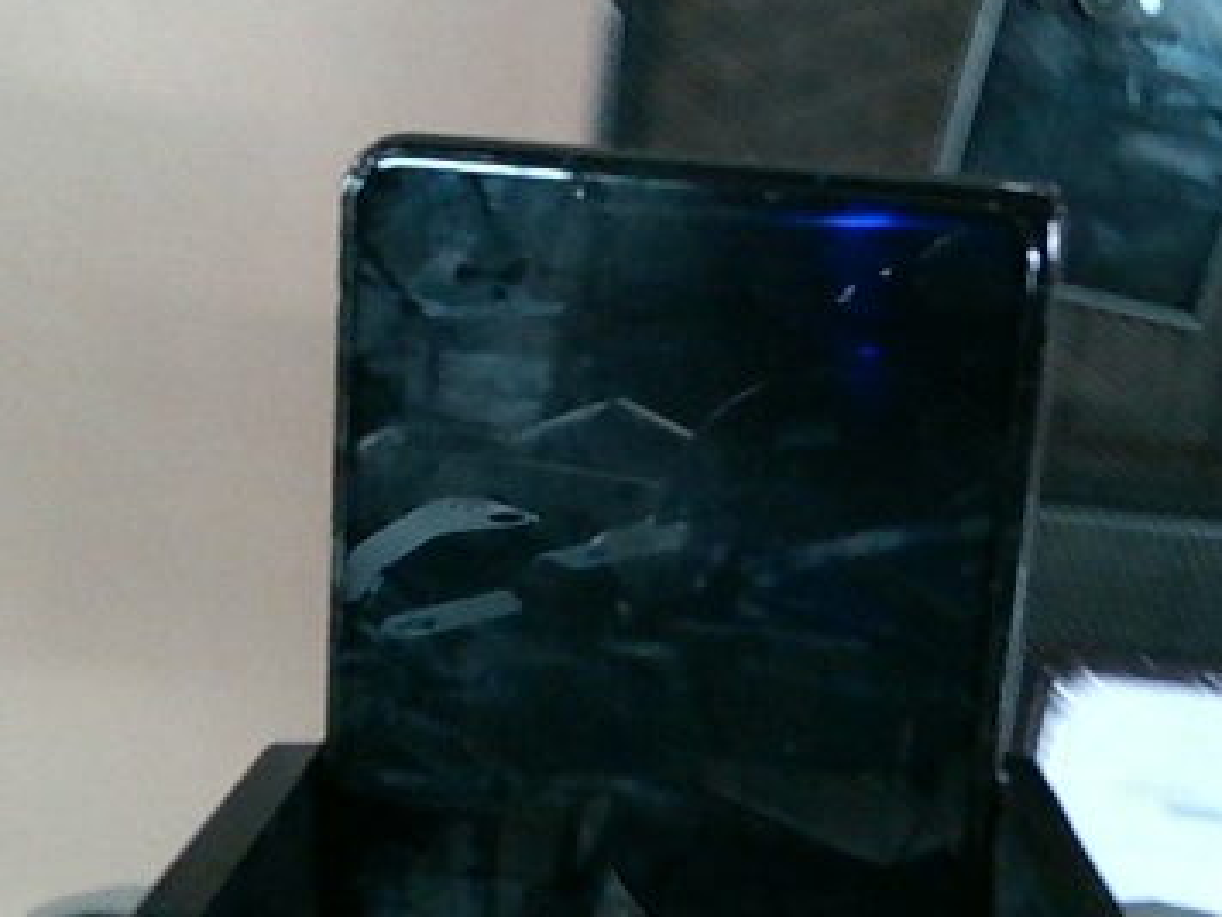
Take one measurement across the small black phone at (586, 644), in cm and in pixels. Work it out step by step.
Actual span ~ 6.9 cm
Opposite edges: (335, 635), (1010, 661)
Apparent span = sqrt((1010 - 335)**2 + (661 - 635)**2) = 676 px
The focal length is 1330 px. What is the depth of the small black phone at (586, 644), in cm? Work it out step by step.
Distance from the camera = focal length * actual span / apparent span = 1330 * 6.9 / 676 = 13.6 cm
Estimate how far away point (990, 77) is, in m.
0.310
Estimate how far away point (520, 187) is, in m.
0.128
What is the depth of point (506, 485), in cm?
13.2
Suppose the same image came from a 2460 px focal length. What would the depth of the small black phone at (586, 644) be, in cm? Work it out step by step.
Distance from the camera = focal length * actual span / apparent span = 2460 * 6.9 / 676 = 25.1 cm
